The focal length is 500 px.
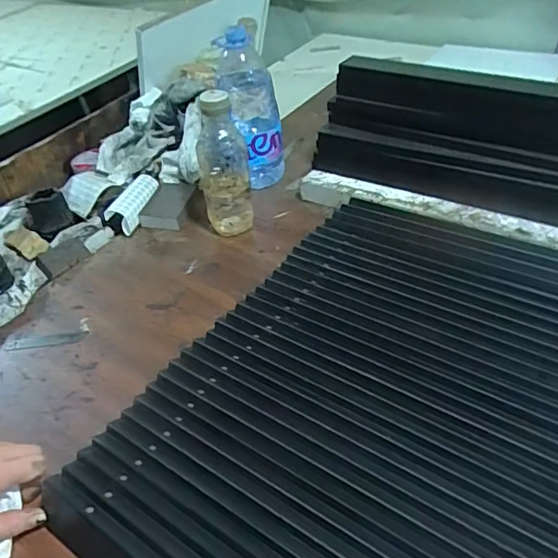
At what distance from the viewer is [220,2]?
36.54 inches

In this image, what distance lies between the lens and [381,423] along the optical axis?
0.476 metres

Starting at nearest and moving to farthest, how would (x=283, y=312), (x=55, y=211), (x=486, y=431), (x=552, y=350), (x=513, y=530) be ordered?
(x=513, y=530) → (x=486, y=431) → (x=552, y=350) → (x=283, y=312) → (x=55, y=211)

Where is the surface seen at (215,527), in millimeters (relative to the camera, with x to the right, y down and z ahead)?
(-52, 207, 415)

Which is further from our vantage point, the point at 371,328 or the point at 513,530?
the point at 371,328

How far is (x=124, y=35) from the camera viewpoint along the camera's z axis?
146.6cm

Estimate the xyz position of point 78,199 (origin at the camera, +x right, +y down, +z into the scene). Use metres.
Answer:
(-0.340, -0.135, 0.844)

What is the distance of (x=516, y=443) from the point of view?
44.6 cm

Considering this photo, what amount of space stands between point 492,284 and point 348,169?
30.1cm

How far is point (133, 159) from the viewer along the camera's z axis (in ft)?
2.879

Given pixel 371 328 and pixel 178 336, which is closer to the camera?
pixel 371 328

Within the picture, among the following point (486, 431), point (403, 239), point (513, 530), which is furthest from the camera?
point (403, 239)

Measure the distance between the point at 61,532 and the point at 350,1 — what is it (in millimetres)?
1246

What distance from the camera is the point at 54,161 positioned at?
0.952 meters

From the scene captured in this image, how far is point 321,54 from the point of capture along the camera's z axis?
1.260 metres

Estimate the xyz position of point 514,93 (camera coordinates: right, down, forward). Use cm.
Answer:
(27.2, -21.4, 57.5)

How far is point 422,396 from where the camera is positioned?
0.494 m

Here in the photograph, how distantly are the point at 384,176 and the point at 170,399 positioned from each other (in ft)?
1.513

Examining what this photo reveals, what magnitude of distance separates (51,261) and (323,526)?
543 mm

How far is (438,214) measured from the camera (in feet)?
2.309

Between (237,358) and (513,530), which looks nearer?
(513,530)

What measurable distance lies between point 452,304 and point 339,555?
0.299m

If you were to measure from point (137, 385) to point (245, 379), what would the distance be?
141 mm
